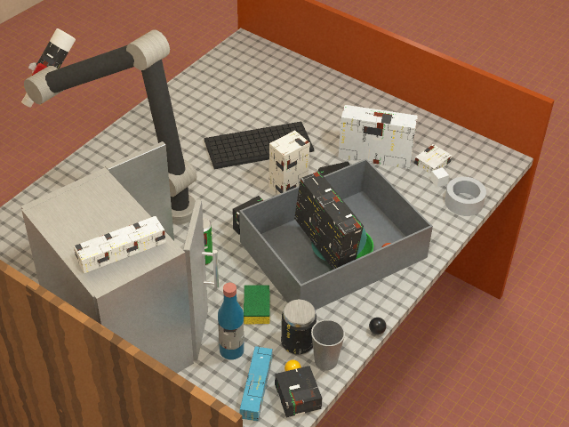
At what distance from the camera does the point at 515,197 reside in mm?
3073

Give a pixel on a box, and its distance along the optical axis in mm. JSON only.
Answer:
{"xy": [432, 158], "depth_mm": 2889}

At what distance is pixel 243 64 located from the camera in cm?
323.6

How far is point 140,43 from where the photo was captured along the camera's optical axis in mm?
2381

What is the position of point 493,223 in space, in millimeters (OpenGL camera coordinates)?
(668, -33, -3193)

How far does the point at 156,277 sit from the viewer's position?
2107 mm

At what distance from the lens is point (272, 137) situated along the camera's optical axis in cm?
295.8

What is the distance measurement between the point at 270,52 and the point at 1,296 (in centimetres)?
142.6

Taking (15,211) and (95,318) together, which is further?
(15,211)

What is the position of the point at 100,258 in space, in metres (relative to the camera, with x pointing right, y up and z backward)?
(-0.379, -0.093, -2.066)

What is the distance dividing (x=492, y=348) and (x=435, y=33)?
175.2cm

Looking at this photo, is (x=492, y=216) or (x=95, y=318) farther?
(x=492, y=216)

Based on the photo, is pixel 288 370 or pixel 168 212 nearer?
pixel 288 370

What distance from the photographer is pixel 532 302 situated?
3.377 metres

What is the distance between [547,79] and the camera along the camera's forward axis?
4251 mm

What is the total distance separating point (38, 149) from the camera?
12.722 feet

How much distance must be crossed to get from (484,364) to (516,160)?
2.261ft

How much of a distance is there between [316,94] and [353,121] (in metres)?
0.348
